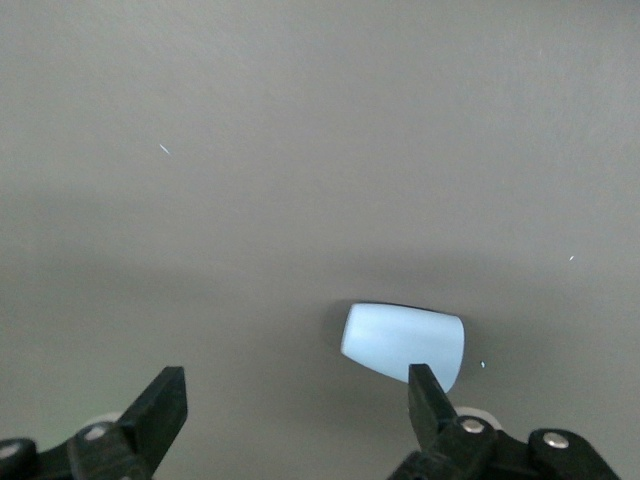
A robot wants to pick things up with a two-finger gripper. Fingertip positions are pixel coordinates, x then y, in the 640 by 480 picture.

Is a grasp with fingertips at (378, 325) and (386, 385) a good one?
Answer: No

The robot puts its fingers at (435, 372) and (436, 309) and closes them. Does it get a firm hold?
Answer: Yes

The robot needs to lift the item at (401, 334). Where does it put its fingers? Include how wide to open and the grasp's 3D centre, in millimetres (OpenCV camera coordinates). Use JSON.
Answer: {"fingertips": [[385, 299], [404, 376]], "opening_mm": 83, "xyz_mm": [68, 89, 366]}

